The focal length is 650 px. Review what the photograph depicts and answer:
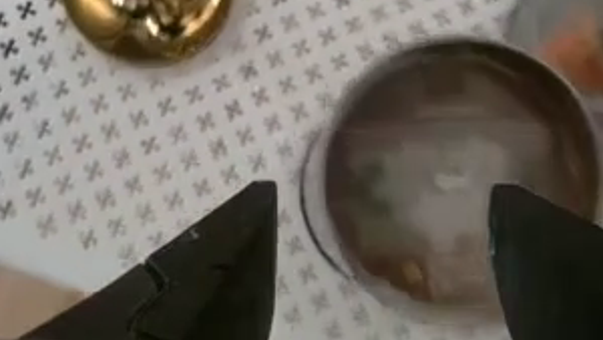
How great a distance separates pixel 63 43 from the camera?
0.248 metres

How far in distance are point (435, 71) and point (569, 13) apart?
5.2cm

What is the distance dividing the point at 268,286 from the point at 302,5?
6.97 inches

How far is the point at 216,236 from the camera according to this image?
8.5 centimetres

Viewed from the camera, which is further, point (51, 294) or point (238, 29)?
point (51, 294)

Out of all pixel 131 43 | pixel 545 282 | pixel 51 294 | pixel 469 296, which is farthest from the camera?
pixel 51 294

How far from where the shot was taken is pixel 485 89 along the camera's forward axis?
18.1cm

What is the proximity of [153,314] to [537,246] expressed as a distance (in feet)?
0.167

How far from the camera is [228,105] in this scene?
0.249m

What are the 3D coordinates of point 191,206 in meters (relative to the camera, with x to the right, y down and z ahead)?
(-0.040, 0.013, 0.247)

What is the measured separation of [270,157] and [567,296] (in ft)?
0.577

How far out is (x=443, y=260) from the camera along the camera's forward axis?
0.576ft

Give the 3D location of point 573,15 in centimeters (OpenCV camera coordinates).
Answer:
(8.2, -4.7, 18.9)

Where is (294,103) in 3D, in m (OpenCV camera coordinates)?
(-0.002, -0.026, 0.250)

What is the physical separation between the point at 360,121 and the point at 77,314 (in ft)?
0.385

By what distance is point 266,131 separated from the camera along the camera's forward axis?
0.818 feet

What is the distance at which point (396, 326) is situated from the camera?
24.7cm

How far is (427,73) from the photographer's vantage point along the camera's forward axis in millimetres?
177

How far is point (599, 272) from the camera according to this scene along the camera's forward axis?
7.4 cm

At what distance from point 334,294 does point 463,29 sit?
0.378 feet

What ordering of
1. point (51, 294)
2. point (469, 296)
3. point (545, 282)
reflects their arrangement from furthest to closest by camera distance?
point (51, 294), point (469, 296), point (545, 282)

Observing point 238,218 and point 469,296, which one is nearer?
point 238,218
